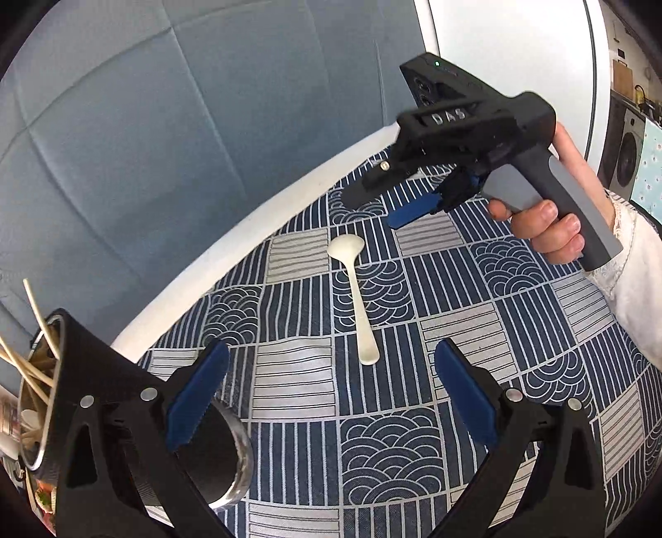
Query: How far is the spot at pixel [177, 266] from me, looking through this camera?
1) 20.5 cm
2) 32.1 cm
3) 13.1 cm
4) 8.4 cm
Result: 2
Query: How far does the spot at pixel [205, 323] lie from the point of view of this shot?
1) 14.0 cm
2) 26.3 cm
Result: 2
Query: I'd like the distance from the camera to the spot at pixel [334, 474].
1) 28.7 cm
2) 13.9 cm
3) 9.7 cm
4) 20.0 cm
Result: 2
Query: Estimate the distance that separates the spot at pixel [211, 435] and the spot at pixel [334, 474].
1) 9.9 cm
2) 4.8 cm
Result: 1
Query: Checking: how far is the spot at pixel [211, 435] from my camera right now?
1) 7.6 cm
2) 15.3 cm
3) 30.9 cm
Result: 2
